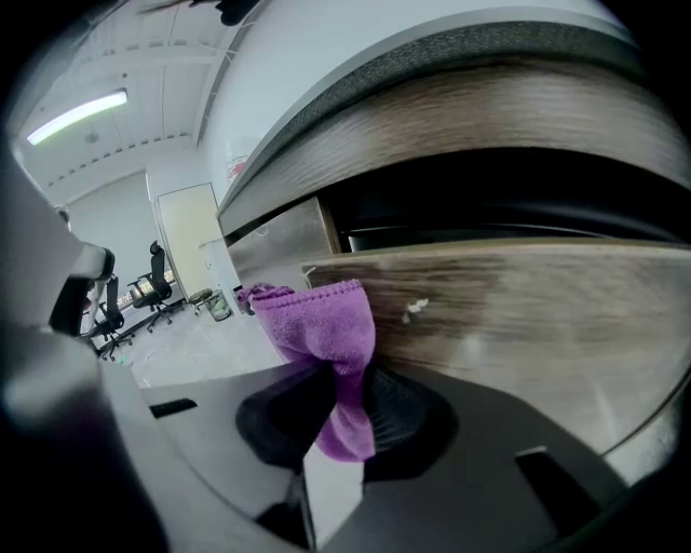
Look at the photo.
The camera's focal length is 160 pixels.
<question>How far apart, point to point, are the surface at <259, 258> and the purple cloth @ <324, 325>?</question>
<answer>230mm.</answer>
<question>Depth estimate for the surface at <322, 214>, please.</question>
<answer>144mm.</answer>
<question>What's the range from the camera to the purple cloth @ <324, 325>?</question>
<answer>93mm.</answer>
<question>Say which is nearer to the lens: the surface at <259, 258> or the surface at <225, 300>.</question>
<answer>The surface at <259, 258>.</answer>
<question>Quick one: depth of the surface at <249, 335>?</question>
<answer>1162mm.</answer>
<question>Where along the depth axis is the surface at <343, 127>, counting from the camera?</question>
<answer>89mm.</answer>
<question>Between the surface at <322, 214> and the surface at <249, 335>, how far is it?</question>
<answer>1376mm.</answer>
